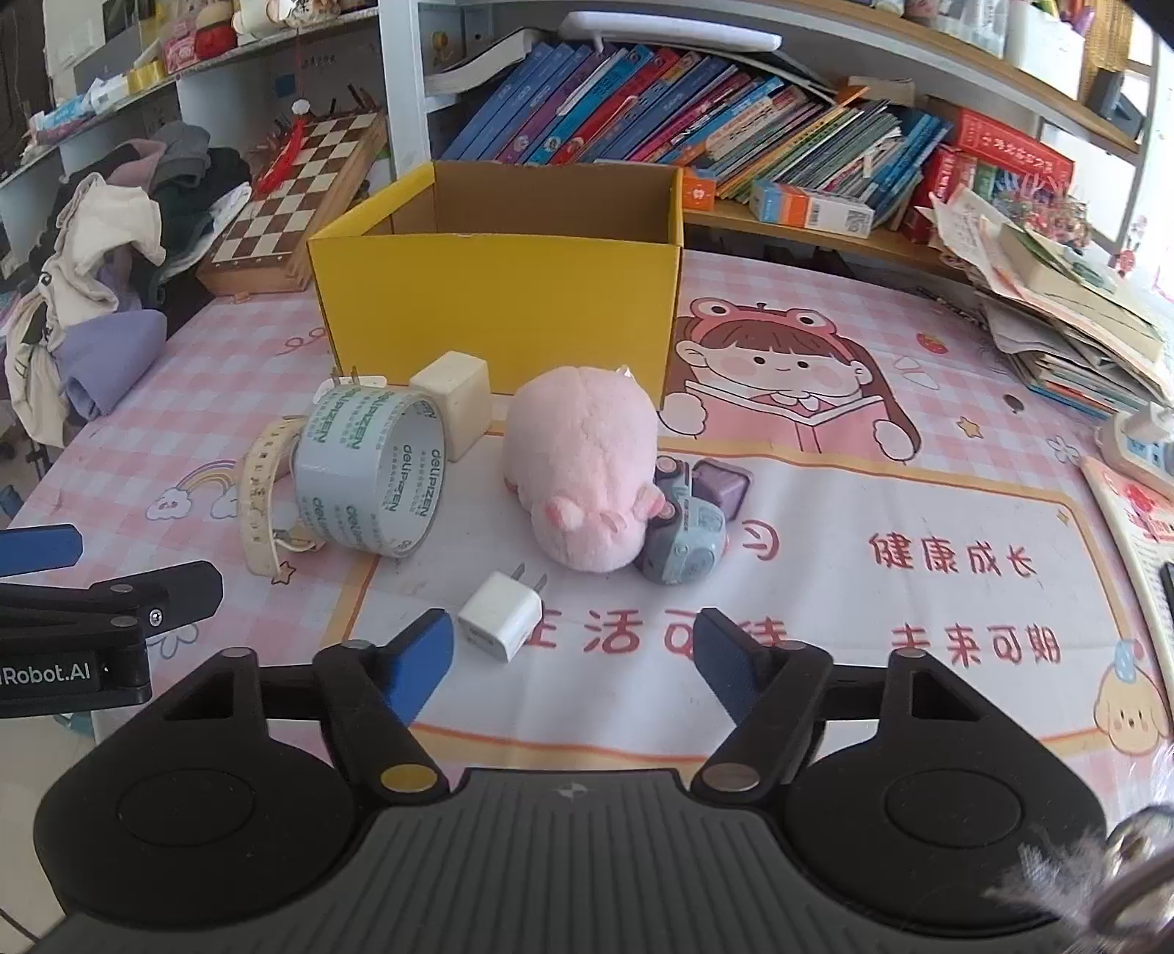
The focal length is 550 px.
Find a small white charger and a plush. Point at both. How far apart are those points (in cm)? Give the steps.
Small white charger: pixel (502, 616), depth ≈ 23.0 cm
Plush: pixel (587, 470), depth ≈ 23.3 cm
Offset in the image plane ≈ 7.2 cm
Depth offset = 23.3 - 23.0 = 0.3 cm
Straight-line distance = √(offset in the image plane² + depth offset²) = √(7.2² + 0.3²) = 7.2 cm
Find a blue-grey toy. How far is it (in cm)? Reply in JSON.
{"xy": [682, 547], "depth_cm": 24.4}
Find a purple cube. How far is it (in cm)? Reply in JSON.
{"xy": [719, 484], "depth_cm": 26.9}
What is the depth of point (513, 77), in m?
0.530
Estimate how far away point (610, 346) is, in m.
0.331
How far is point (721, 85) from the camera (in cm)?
49.4
